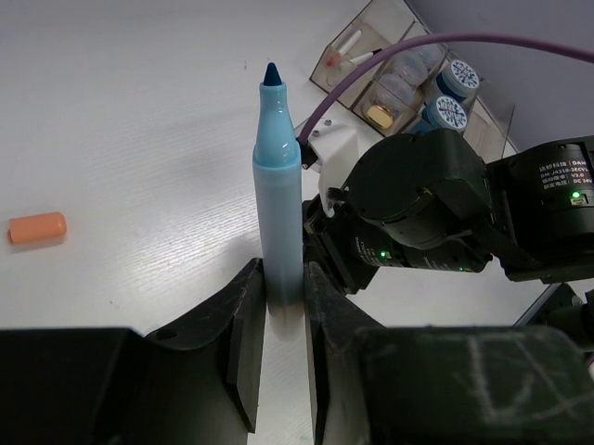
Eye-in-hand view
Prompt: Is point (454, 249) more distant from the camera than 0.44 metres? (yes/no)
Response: no

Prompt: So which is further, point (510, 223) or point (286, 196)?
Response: point (510, 223)

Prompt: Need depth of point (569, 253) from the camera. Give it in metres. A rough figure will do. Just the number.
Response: 0.21

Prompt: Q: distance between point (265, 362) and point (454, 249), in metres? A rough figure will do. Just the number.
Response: 0.19

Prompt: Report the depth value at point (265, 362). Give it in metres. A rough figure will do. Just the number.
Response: 0.10

